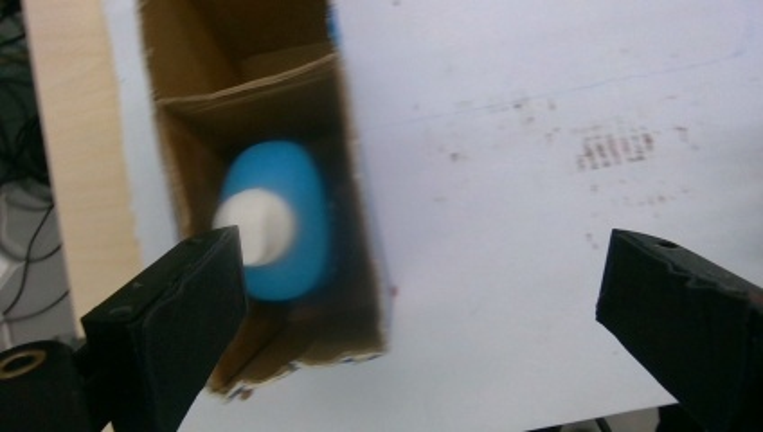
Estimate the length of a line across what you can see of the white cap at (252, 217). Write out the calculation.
Real span ≈ 3.2 cm
Endpoints: (234, 195), (282, 254)
Apparent span = √((282 − 234)² + (254 − 195)²) = 76 px
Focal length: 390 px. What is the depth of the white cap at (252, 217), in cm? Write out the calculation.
Depth = focal length × real span / apparent span = 390 × 3.2 / 76 = 16.4 cm
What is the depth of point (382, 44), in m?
0.37
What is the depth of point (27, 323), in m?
1.01
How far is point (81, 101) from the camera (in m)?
0.38
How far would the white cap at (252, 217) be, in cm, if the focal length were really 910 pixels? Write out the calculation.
Depth = focal length × real span / apparent span = 910 × 3.2 / 76 = 38.3 cm
